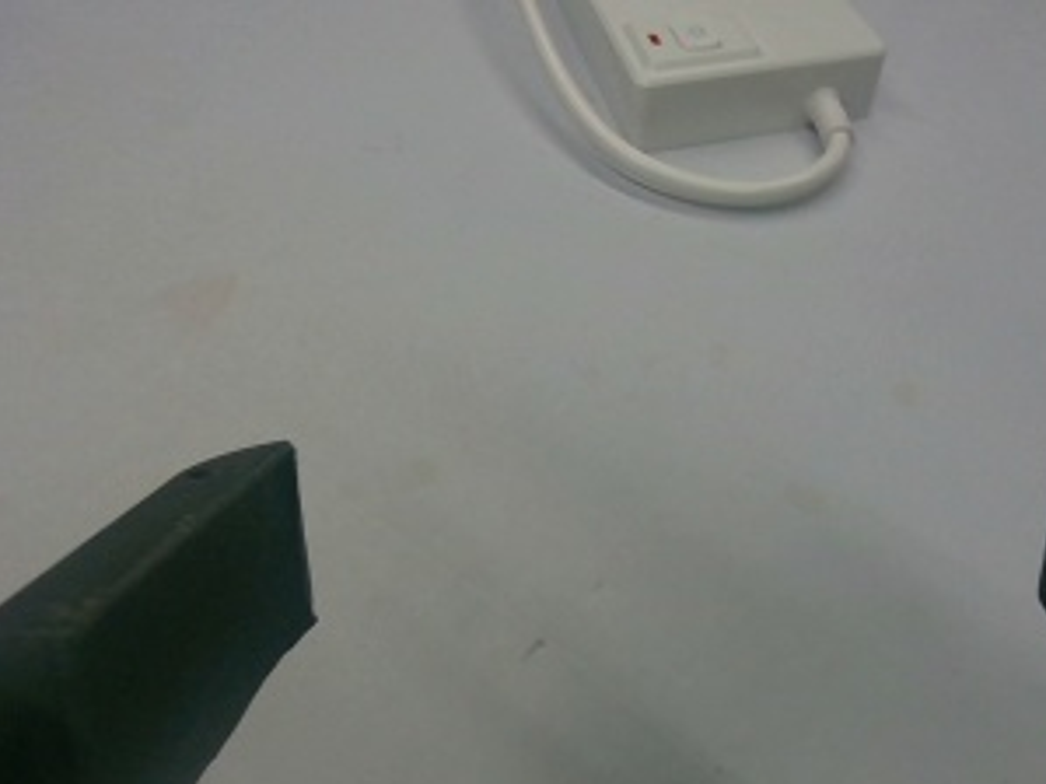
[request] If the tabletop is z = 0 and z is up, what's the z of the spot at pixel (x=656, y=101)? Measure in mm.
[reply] 18 mm
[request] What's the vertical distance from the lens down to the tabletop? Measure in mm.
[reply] 153 mm
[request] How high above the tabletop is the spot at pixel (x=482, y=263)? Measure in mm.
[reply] 0 mm
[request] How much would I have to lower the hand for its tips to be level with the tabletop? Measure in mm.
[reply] 58 mm
